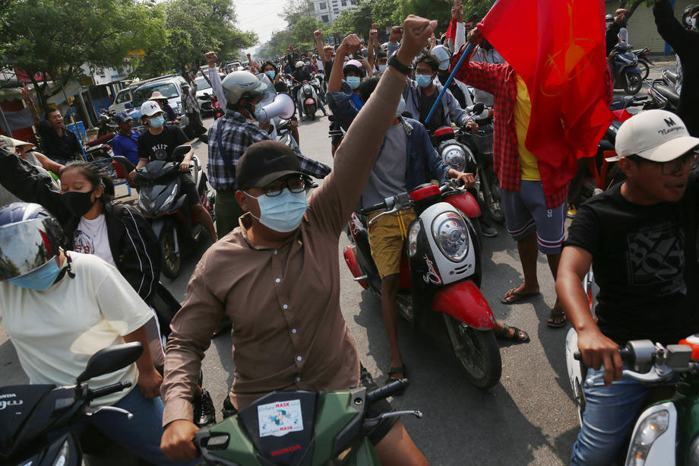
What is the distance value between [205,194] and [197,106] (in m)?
9.21

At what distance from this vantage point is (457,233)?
313cm

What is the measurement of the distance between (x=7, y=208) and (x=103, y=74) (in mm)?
32151

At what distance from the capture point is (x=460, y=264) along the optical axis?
311 centimetres

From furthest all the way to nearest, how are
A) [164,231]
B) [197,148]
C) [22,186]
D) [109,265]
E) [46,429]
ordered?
[197,148], [164,231], [22,186], [109,265], [46,429]

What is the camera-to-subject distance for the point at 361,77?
19.3 feet

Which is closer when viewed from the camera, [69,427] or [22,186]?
[69,427]

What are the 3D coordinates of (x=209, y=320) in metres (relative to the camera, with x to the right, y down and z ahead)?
(-0.55, 0.34, 1.92)

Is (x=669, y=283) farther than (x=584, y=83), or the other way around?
(x=584, y=83)

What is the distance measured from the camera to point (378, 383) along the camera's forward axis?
3500 mm

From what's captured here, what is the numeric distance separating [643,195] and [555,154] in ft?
5.18

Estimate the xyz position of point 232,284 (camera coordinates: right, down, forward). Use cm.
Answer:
(-45, 20, 188)

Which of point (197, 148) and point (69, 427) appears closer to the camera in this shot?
point (69, 427)

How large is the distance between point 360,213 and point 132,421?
2075 mm

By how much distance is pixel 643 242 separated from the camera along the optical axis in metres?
2.07

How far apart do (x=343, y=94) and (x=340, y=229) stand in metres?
2.85

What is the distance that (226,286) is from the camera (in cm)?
188

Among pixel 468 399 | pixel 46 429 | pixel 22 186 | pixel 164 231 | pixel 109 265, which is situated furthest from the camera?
pixel 164 231

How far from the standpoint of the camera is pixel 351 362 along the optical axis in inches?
78.9

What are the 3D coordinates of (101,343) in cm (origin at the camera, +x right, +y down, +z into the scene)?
(-116, 52, 229)

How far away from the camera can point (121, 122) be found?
768 cm

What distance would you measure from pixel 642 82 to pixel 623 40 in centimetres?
212

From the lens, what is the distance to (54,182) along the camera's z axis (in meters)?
4.22
